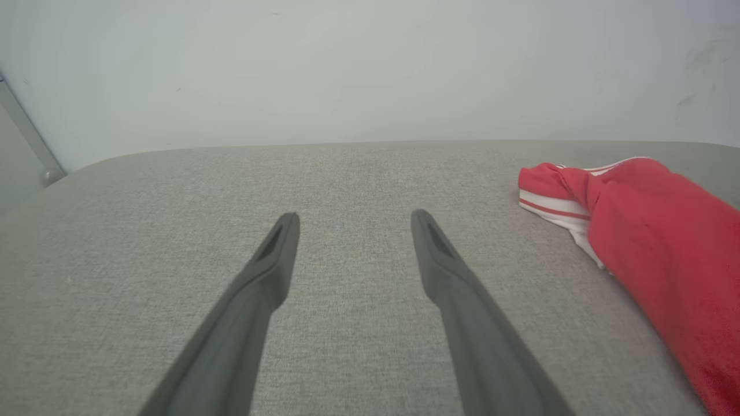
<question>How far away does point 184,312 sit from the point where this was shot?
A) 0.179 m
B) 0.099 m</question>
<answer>A</answer>
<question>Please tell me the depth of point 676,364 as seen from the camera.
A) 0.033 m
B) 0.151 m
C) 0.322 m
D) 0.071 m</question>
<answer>B</answer>
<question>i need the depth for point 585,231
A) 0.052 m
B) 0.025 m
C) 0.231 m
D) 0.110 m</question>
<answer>C</answer>
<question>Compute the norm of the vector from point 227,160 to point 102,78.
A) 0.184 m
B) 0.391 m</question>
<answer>B</answer>
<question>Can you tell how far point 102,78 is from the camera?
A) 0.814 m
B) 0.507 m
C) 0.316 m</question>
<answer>B</answer>
